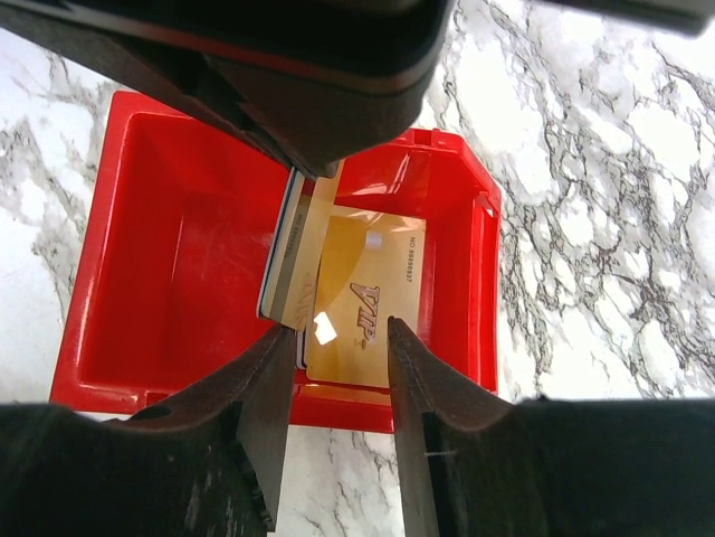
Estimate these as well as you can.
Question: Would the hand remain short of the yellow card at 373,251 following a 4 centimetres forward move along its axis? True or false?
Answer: True

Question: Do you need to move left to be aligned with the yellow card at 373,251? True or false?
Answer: False

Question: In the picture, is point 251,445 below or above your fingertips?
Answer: Below

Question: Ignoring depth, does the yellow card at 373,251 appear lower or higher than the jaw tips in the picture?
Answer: Higher

